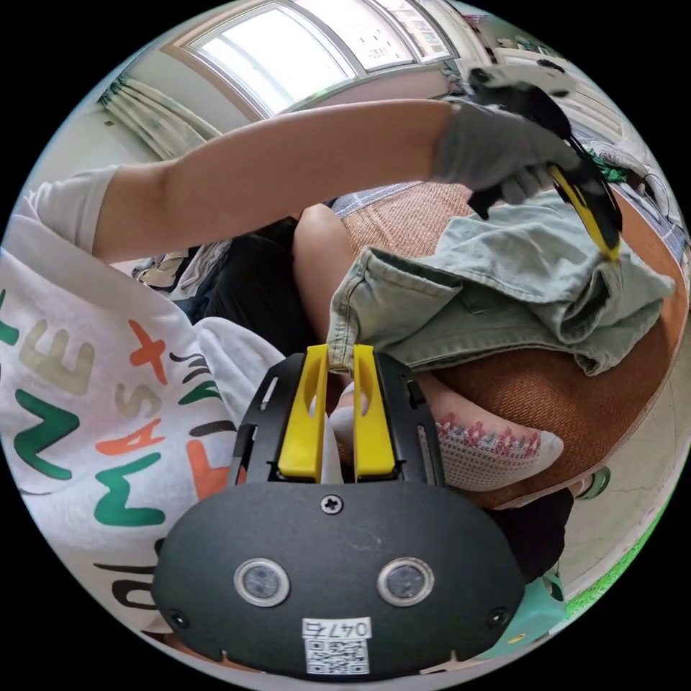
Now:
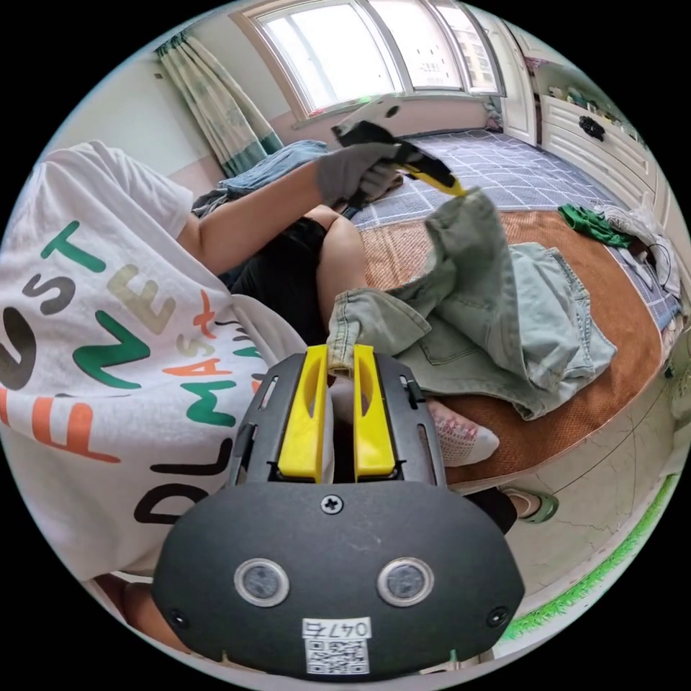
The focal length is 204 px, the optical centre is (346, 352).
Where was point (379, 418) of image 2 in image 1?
moved
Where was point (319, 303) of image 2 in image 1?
[303, 305]
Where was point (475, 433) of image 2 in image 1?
[538, 446]
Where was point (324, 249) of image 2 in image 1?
[297, 241]
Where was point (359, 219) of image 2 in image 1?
[340, 205]
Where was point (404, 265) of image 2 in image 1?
[400, 240]
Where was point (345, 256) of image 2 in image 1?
[324, 243]
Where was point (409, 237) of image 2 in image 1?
[398, 210]
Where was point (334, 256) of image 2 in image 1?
[309, 246]
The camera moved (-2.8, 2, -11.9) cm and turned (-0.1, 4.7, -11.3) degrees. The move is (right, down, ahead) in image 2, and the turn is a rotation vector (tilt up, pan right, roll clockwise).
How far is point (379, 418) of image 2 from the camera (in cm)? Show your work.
In image 1: it moved, so can't triangulate
Depth ≈ 7.8 cm
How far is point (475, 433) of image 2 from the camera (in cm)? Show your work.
In image 1: (538, 446)
Lens distortion: too large to triangulate
Depth ≈ 32.8 cm
